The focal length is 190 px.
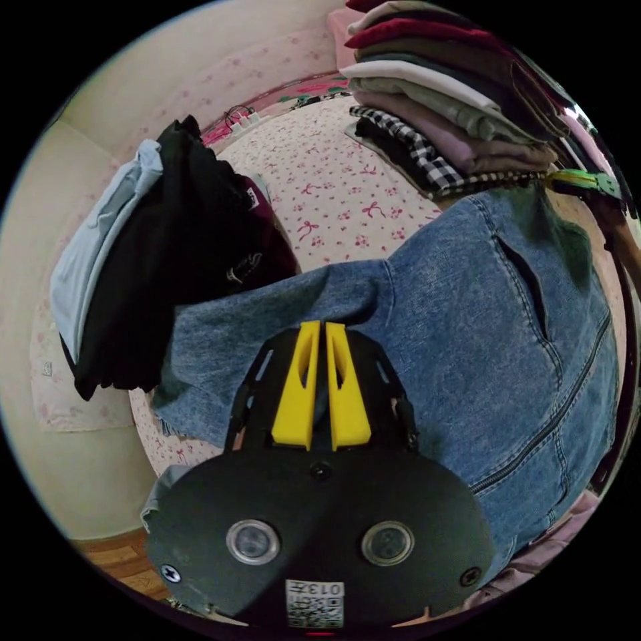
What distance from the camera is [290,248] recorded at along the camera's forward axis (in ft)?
0.72

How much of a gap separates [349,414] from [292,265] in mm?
193

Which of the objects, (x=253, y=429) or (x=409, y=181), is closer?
(x=253, y=429)

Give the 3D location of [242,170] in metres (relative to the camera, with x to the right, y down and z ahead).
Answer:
(-0.184, -0.352, 0.318)

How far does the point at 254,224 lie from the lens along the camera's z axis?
179mm

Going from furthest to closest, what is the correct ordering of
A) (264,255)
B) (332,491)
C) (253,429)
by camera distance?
(264,255)
(253,429)
(332,491)

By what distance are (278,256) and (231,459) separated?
0.20 meters

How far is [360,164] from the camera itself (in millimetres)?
242

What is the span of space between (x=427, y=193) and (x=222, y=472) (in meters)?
0.33

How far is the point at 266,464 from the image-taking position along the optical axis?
0.152ft

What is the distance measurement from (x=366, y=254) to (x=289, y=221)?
126mm

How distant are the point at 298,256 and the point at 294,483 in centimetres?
23.2

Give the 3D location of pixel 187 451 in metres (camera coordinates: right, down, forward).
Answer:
(-0.218, 0.203, 0.213)

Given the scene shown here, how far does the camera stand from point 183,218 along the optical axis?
11.2 cm

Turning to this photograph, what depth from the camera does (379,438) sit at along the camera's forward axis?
0.06 metres

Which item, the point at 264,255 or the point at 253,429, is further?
the point at 264,255

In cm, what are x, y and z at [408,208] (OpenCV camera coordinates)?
(11.6, -15.6, 20.8)

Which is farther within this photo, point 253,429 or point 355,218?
point 355,218

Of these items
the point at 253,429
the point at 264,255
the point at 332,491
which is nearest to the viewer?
the point at 332,491

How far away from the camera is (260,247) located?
0.19 meters

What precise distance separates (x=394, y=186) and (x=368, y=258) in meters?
0.14

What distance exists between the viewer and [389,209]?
215 millimetres

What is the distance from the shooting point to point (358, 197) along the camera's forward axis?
0.750 ft
